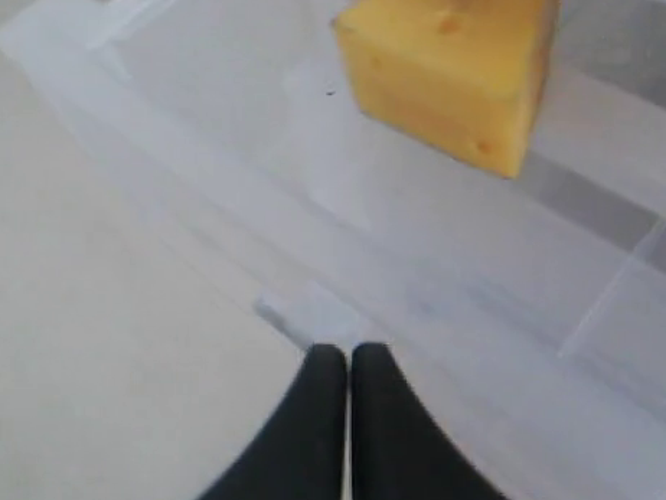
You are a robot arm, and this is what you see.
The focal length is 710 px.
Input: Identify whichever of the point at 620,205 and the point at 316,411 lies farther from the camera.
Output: point at 620,205
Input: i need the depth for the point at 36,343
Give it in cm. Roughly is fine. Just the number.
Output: 36
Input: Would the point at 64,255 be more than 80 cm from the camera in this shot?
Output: no
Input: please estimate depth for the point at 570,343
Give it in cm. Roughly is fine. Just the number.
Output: 31
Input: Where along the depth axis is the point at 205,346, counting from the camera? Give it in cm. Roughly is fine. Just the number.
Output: 34
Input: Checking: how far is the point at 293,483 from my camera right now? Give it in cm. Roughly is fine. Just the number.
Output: 8
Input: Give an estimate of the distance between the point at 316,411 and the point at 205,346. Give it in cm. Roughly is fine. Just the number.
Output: 25
